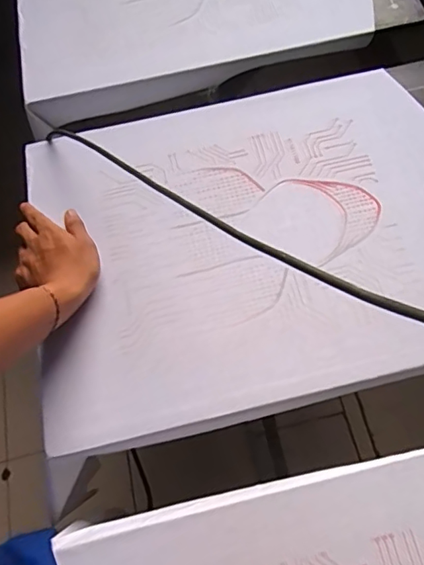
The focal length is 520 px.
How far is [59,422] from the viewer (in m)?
0.56

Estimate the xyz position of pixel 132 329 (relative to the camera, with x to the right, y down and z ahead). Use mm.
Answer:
(-89, 52, 592)

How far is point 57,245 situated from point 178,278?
14.3 centimetres

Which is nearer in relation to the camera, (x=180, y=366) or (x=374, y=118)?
(x=180, y=366)

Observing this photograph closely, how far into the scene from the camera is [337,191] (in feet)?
2.07

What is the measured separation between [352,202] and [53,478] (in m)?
0.46

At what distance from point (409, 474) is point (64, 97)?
25.70 inches

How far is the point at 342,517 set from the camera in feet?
1.66

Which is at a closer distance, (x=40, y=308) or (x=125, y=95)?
(x=40, y=308)

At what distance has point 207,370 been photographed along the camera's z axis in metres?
0.57

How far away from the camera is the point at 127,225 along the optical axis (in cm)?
64.5

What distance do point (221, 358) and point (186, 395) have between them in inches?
2.06

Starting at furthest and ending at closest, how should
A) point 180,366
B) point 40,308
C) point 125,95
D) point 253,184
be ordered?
point 125,95
point 253,184
point 180,366
point 40,308

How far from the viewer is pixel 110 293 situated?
61.2 centimetres

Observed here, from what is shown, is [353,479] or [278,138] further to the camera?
[278,138]

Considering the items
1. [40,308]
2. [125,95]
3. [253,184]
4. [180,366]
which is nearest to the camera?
[40,308]

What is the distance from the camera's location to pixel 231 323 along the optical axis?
22.99 inches

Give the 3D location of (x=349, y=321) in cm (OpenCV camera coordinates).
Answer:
(14.6, 4.1, 54.9)

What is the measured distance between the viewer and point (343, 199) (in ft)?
2.06

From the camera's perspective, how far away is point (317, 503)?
0.51 meters

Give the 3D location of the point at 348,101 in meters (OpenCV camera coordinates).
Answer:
(0.187, -0.247, 0.680)

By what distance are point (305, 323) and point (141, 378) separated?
187 millimetres

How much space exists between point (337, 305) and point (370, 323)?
0.128ft
